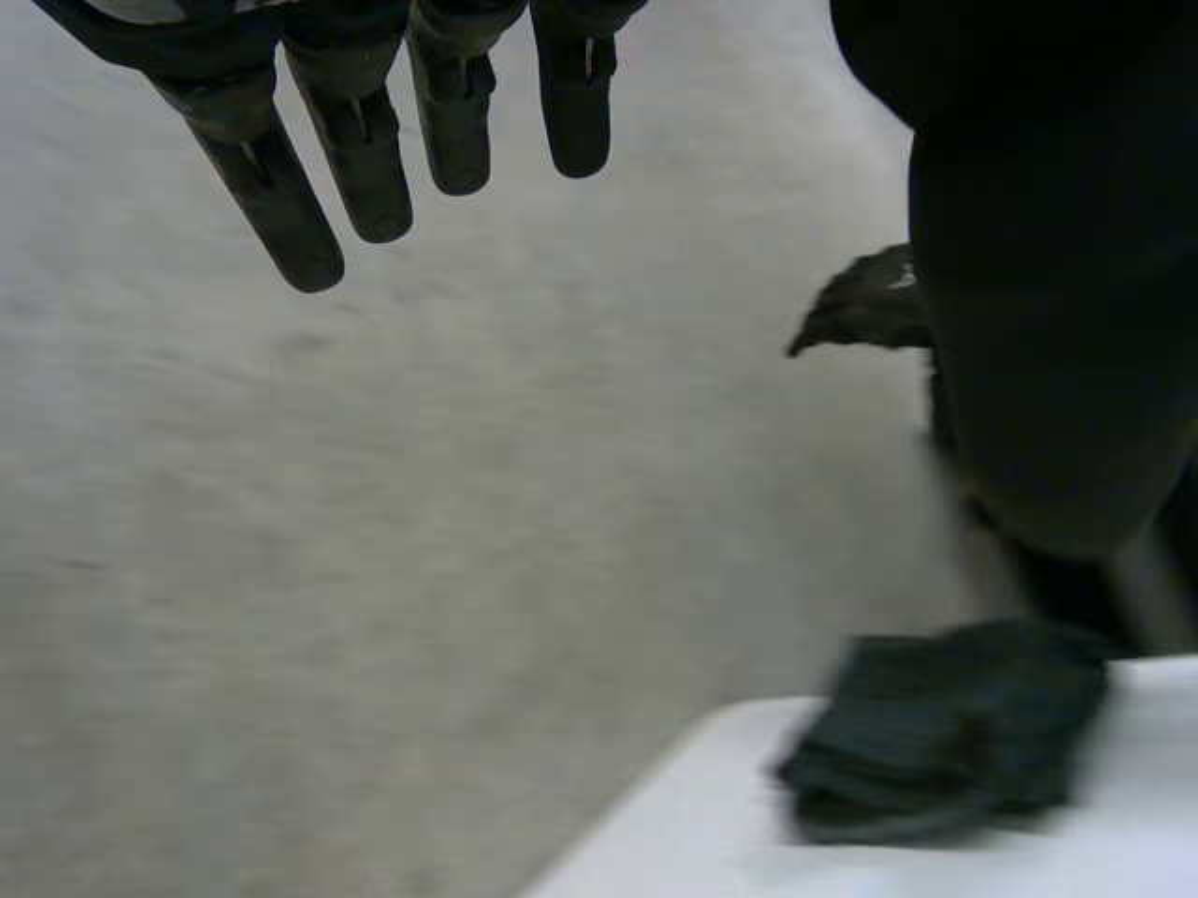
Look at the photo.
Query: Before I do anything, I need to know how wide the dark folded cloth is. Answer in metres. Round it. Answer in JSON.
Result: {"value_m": 0.23}
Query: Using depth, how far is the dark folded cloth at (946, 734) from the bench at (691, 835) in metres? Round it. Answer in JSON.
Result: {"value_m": 0.26}
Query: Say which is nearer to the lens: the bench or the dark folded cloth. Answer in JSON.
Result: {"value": "dark folded cloth"}
